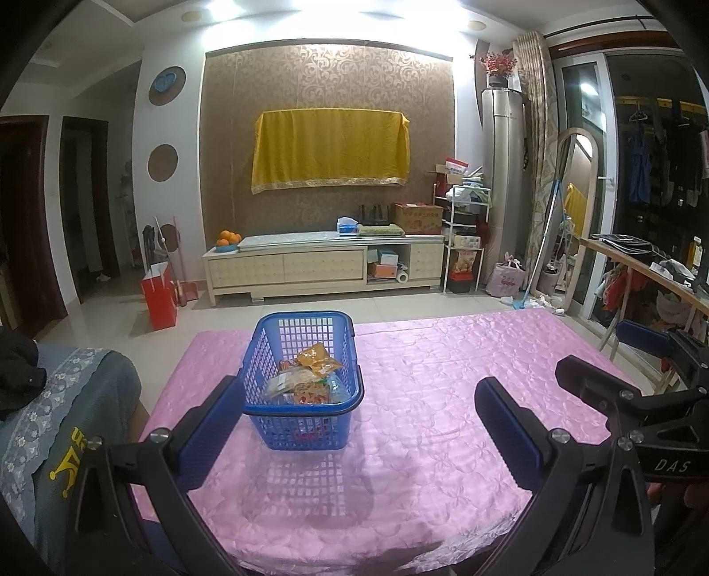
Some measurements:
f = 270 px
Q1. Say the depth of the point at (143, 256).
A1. roughly 5.7 feet

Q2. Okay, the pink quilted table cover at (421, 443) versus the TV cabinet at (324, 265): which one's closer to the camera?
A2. the pink quilted table cover

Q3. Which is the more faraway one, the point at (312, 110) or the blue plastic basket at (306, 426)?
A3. the point at (312, 110)

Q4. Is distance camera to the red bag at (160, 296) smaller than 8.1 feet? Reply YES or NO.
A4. YES

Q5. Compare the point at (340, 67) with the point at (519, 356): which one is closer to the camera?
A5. the point at (519, 356)

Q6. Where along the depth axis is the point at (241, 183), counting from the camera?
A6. roughly 5.9 feet

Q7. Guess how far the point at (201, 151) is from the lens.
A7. roughly 5.3 feet

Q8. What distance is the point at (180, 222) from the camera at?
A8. roughly 5.8 feet

